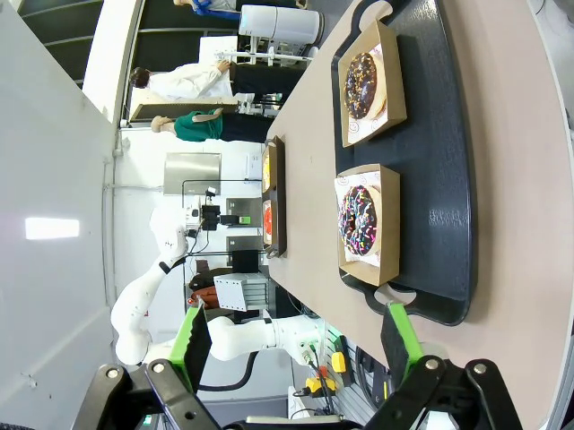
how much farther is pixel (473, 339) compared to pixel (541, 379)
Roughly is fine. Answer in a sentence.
The distance from the camera to pixel (473, 339) exceeds that to pixel (541, 379) by 8 cm.

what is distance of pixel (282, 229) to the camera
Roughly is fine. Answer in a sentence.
Pixel (282, 229) appears at a camera distance of 98 cm.

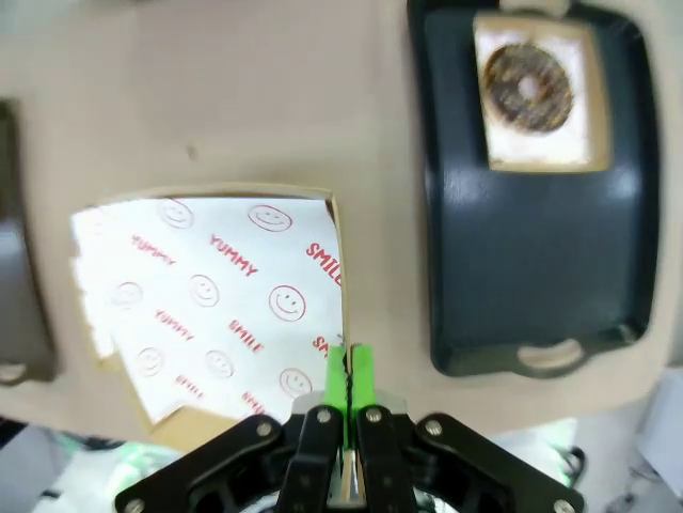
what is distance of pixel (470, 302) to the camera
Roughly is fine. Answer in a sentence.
Pixel (470, 302) appears at a camera distance of 38 cm.

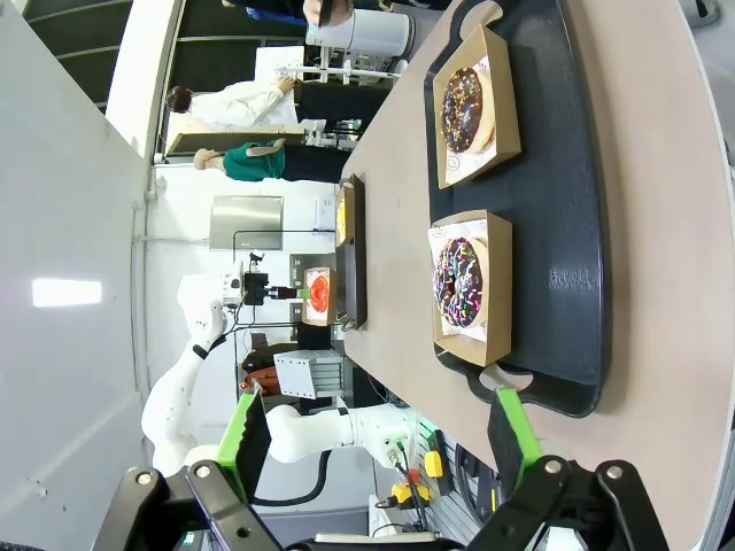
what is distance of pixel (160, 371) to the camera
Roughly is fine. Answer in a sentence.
Pixel (160, 371) appears at a camera distance of 401 cm.

